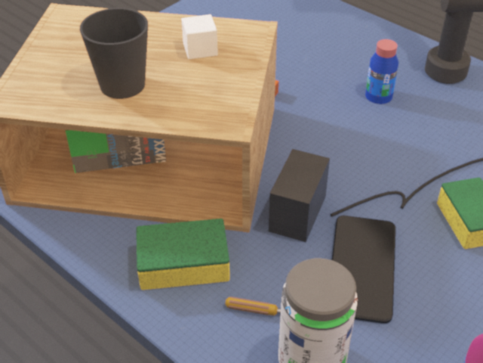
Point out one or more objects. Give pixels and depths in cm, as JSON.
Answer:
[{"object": "bottle", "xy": [383, 72], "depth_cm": 108.9}, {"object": "block", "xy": [298, 195], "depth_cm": 88.3}]

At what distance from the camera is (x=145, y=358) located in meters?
1.888

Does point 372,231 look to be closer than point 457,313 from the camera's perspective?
No

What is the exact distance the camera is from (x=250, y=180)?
0.874 metres

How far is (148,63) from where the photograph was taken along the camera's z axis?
94.2 centimetres

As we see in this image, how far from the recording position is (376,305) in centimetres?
84.1

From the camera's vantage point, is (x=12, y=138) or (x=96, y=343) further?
(x=96, y=343)

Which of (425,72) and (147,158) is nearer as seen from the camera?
(147,158)

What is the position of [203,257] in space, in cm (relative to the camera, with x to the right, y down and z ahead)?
(-4.5, 9.0, 85.4)

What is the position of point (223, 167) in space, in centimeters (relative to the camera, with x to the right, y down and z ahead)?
(-2.6, -2.0, 101.2)

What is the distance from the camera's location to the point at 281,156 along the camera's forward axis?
1043mm

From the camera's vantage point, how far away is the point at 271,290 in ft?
2.848

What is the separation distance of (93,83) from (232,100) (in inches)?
7.11

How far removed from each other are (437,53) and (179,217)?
52.4 centimetres

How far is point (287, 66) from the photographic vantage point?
1.204 meters

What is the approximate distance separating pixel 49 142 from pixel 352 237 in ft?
1.515

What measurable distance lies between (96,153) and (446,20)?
573mm

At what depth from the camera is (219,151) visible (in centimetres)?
103.7
